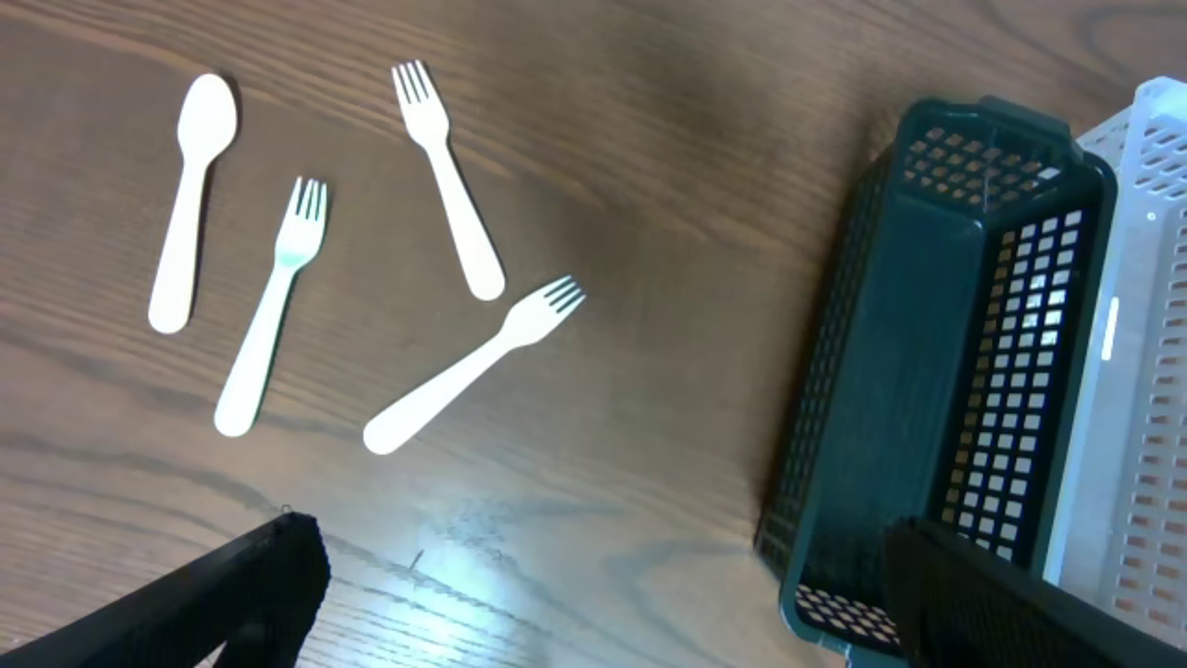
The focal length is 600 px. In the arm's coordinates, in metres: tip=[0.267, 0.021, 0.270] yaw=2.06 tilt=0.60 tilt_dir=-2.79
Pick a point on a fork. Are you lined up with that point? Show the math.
Fork: at (549, 305)
Where the gripper would land if it went straight down: (549, 452)
Gap right in the image ≈ -0.003 m
Gap up in the image ≈ 0.092 m
Image right, in the arm's axes = (cos(yaw), sin(yaw)) = (cos(2.06), sin(2.06)) = (-0.470, 0.883)
Image up, in the arm's axes = (-sin(yaw), cos(yaw)) = (-0.883, -0.470)
Move = gap right × image right + gap up × image up = -0.003 × (-0.470, 0.883) + 0.092 × (-0.883, -0.470) = (-0.080, -0.046) m
Goal = tip + move = (0.267, 0.021) + (-0.080, -0.046) = (0.187, -0.025) m
Distance to move = √((-0.080)² + (-0.046)²) = 0.092 m
Lined up (within 0.02 m)? 0.092 ≥ 0.02, so no
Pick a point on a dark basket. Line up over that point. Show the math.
Dark basket: at (930, 433)
Where the gripper would land if it went straight down: (549, 452)
Gap right in the image ≈ 0.248 m
Gap up in the image ≈ 0.015 m
Image right, in the arm's axes = (cos(yaw), sin(yaw)) = (cos(2.06), sin(2.06)) = (-0.470, 0.883)
Image up, in the arm's axes = (-sin(yaw), cos(yaw)) = (-0.883, -0.470)
Move = gap right × image right + gap up × image up = 0.248 × (-0.470, 0.883) + 0.015 × (-0.883, -0.470) = (-0.130, 0.212) m
Goal = tip + move = (0.267, 0.021) + (-0.130, 0.212) = (0.137, 0.233) m
Distance to move = √((-0.130)² + 0.212²) = 0.249 m
Lined up before the move (within 0.02 m)? 0.249 ≥ 0.02, so no
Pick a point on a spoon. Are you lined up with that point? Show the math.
Spoon: at (208, 121)
Where the gripper would land if it went straight down: (549, 452)
Gap right in the image ≈ -0.220 m
Gap up in the image ≈ 0.202 m
Image right, in the arm's axes = (cos(yaw), sin(yaw)) = (cos(2.06), sin(2.06)) = (-0.470, 0.883)
Image up, in the arm's axes = (-sin(yaw), cos(yaw)) = (-0.883, -0.470)
Move = gap right × image right + gap up × image up = -0.220 × (-0.470, 0.883) + 0.202 × (-0.883, -0.470) = (-0.075, -0.289) m
Goal = tip + move = (0.267, 0.021) + (-0.075, -0.289) = (0.192, -0.268) m
Distance to move = √((-0.075)² + (-0.289)²) = 0.299 m
Lined up (within 0.02 m)? 0.299 ≥ 0.02, so no
